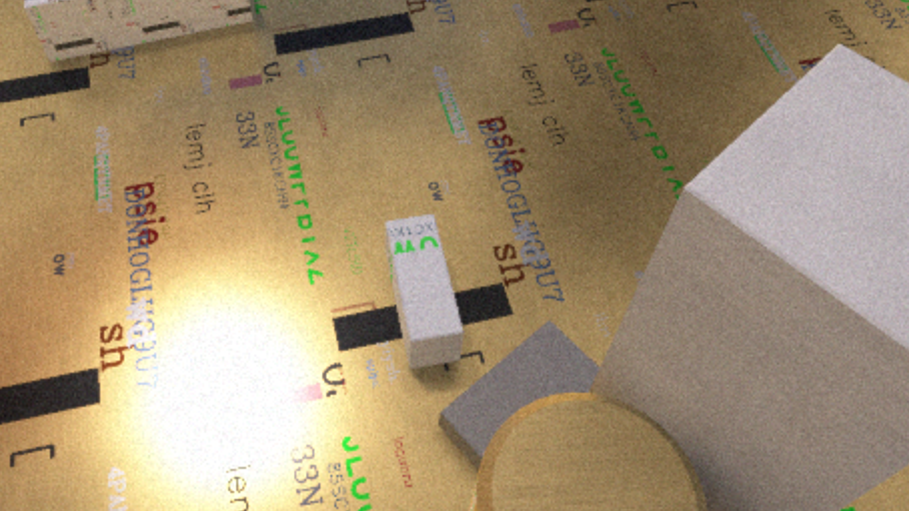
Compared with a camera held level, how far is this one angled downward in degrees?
59°
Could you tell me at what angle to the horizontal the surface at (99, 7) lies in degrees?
90°
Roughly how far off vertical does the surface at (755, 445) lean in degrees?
0°
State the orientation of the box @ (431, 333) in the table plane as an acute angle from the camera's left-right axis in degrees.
78°
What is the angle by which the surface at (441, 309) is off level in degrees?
0°
